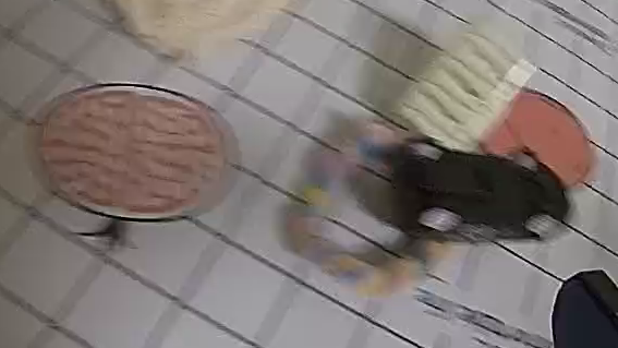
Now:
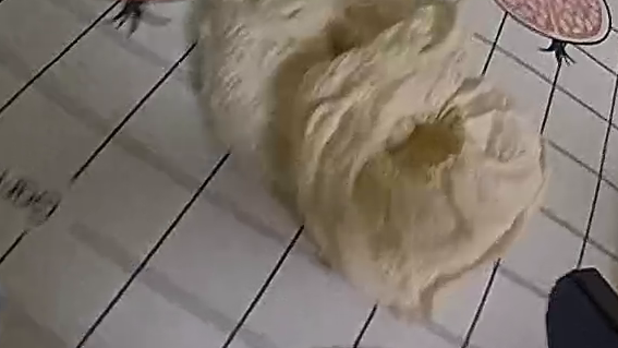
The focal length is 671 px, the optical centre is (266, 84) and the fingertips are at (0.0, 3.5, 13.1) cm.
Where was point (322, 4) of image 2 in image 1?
out of view
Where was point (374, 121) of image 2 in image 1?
out of view
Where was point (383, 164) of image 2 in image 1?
out of view
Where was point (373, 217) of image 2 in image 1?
out of view
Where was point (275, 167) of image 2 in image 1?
out of view
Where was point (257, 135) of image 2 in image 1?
out of view
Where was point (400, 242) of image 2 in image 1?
[171, 11]
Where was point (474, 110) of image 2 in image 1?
out of view
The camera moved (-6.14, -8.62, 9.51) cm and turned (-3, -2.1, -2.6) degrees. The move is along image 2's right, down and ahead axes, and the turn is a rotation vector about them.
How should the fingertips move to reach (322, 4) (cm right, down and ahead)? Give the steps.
In image 1: out of view, so can't triangulate
Depth by eye ≈ 19.3 cm
Right of the camera = (x - centre x) · depth / focal length = (322 - 266) · 19.3 / 671 = 1.6 cm
Down from the camera = (y - centre y) · depth / focal length = (4 - 84) · 19.3 / 671 = -2.3 cm
Offset = (right, down, depth) - fingertips = (1.6, -2.3, 19.3) - (0.0, 3.5, 13.1) = (1.6, -5.8, 6.2) cm
Would the fingertips close on that exact spot? no
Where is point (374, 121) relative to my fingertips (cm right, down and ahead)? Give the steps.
In image 1: out of view, so can't triangulate
Depth by eye ≈ 16.2 cm
Right of the camera = (x - centre x) · depth / focal length = (374 - 266) · 16.2 / 671 = 2.6 cm
Down from the camera = (y - centre y) · depth / focal length = (121 - 84) · 16.2 / 671 = 0.9 cm
Offset = (right, down, depth) - fingertips = (2.6, 0.9, 16.2) - (0.0, 3.5, 13.1) = (2.6, -2.6, 3.1) cm
Would the fingertips close on that exact spot? no
